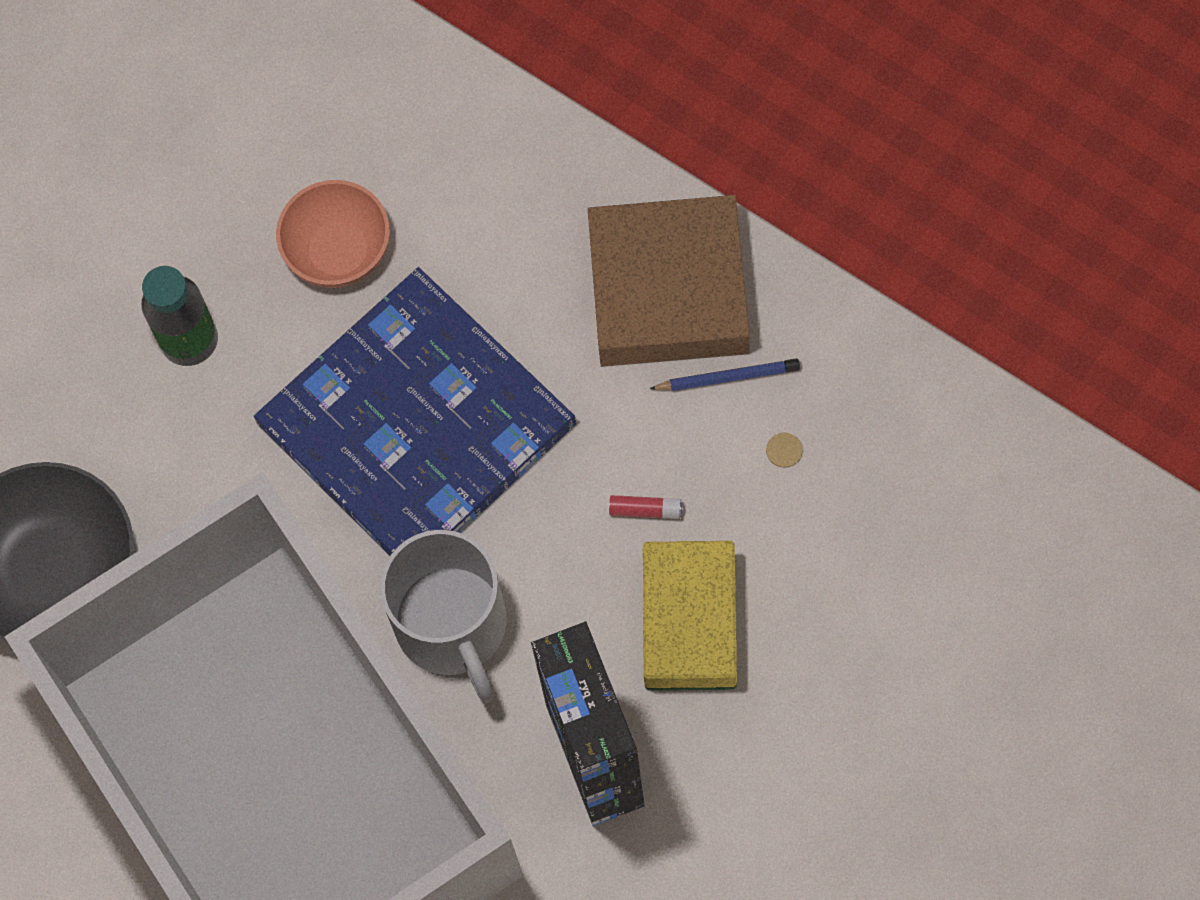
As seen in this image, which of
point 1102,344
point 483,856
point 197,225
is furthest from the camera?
point 1102,344

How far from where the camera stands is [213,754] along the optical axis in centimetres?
203.0

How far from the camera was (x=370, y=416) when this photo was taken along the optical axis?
6.849 ft

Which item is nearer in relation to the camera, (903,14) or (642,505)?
(642,505)

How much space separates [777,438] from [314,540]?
13.12 inches

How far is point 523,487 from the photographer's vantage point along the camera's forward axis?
2087mm

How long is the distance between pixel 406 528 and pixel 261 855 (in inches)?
9.65

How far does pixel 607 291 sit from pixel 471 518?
0.187 m

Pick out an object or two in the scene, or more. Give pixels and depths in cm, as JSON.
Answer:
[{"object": "bowl", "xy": [333, 233], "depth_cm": 215.4}, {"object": "battery", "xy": [645, 507], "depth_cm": 206.4}]

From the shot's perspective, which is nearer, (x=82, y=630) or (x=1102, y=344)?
(x=82, y=630)

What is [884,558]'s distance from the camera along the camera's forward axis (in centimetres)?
205.9

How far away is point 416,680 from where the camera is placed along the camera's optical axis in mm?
2044

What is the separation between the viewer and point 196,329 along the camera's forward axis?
2080 millimetres

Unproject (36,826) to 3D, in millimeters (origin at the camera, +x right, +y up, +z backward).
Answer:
(-384, -257, -2022)

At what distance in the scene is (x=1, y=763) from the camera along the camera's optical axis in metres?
2.038

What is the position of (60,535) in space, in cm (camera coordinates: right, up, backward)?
(-37.9, -6.0, -208.6)

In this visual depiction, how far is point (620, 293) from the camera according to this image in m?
2.094

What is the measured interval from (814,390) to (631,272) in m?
0.154
